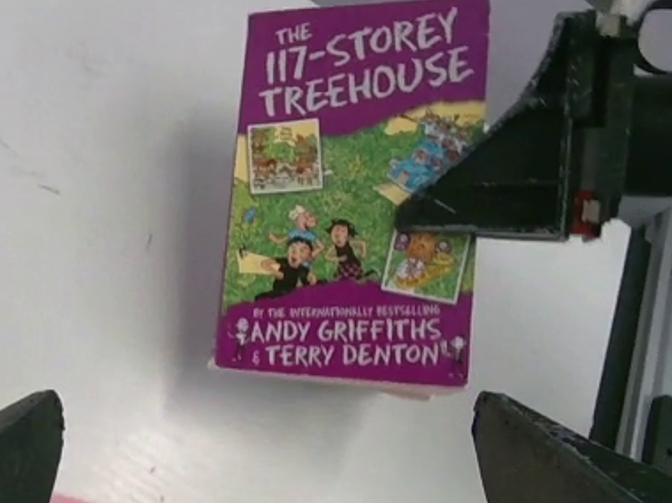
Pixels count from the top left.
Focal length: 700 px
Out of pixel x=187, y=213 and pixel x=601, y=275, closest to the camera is pixel x=187, y=213.
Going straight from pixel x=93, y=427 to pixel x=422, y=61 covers 0.26 meters.
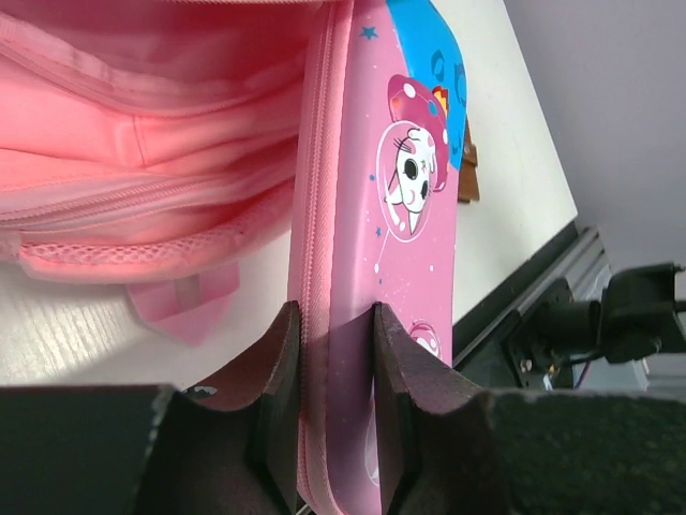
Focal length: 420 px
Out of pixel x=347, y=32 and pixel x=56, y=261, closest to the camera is pixel x=347, y=32.
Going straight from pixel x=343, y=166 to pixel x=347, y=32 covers 0.04 meters.
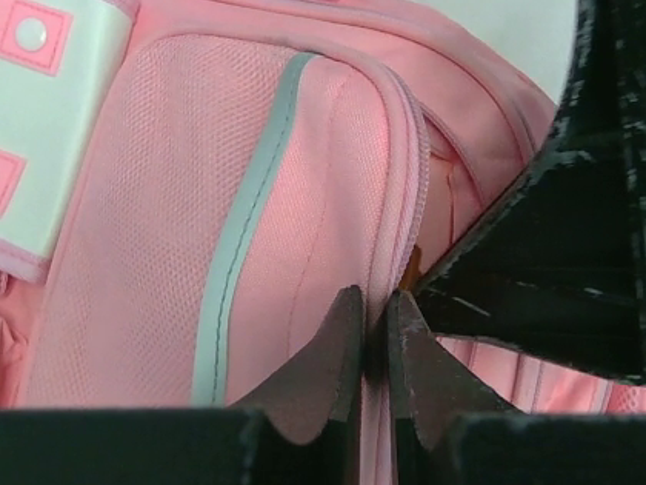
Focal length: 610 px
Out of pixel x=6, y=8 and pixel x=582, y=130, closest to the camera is pixel x=582, y=130.
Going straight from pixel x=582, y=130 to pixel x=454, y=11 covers 0.28 meters.
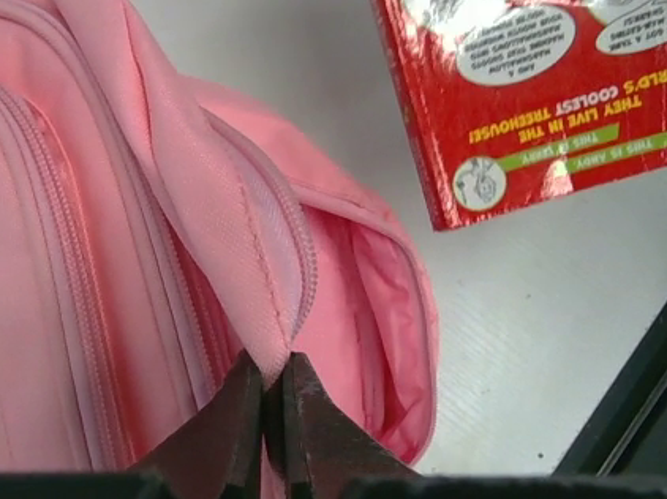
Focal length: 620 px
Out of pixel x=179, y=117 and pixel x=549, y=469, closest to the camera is pixel x=179, y=117.
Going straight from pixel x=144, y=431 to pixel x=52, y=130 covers 0.08 meters.
